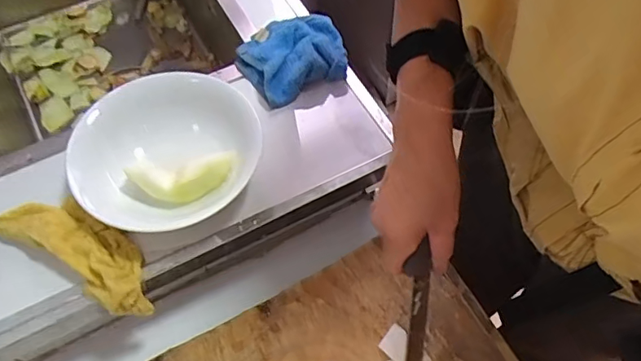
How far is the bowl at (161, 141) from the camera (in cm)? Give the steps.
Edge pixels: (65, 152), (261, 152)
Physical size ≈ 18.5 cm
Apparent size = 261 - 65 = 196 px
Focal length ≈ 500 px
Depth = focal length × physical size / apparent size = 500 × 18.5 / 196 = 47.2 cm
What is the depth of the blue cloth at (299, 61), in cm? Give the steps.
Edge pixels: (243, 76), (340, 33)
Physical size ≈ 11.6 cm
Apparent size = √((340 - 243)² + (76 - 33)²) = 106 px
Depth = focal length × physical size / apparent size = 500 × 11.6 / 106 = 54.7 cm
